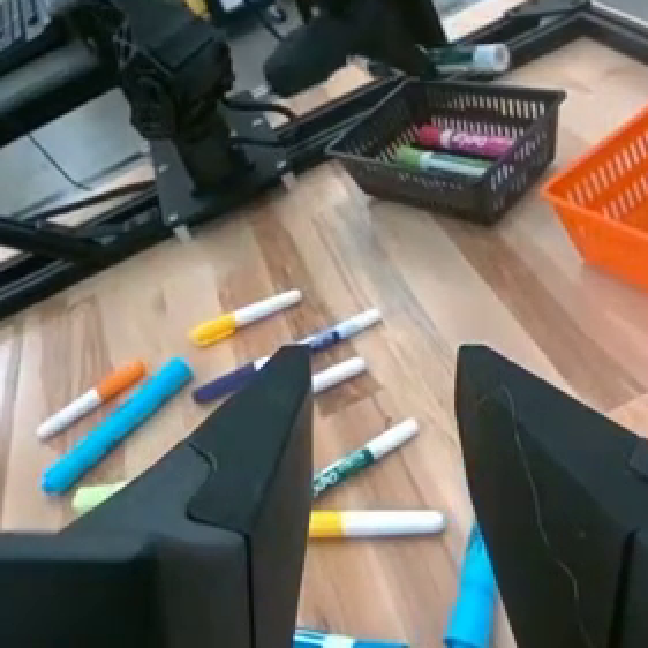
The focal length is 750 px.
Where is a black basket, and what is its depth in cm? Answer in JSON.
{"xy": [480, 109], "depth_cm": 59.4}
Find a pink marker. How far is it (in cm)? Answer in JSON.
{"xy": [443, 137], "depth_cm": 61.5}
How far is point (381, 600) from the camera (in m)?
0.349
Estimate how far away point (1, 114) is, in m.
1.011
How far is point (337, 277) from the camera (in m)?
0.552
